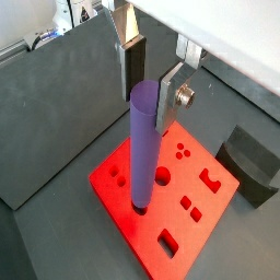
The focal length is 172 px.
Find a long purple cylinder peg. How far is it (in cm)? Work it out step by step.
Pixel: (142, 153)
Opposite edges: (130, 147), (158, 147)
Apparent span = 158 − 130 = 28 px
Actual span ≈ 3.0 cm
Depth = focal length × actual span ÷ apparent span = 172 × 3.0 ÷ 28 = 18.4 cm
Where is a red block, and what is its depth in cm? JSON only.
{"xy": [208, 219], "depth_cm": 32.6}
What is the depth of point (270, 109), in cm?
49.6
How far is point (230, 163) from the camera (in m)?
0.38
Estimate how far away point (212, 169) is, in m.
0.37
